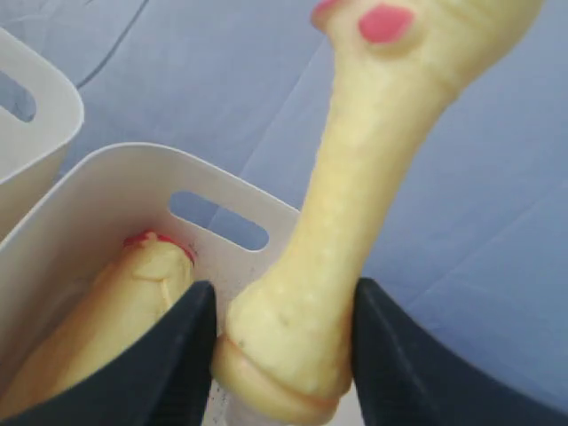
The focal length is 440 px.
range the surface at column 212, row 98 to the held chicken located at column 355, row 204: 0.384 m
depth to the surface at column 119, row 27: 0.448 m
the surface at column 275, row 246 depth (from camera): 0.305 m
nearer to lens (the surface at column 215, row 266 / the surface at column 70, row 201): the surface at column 70, row 201
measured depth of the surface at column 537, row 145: 0.395 m
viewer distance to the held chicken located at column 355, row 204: 0.101 m
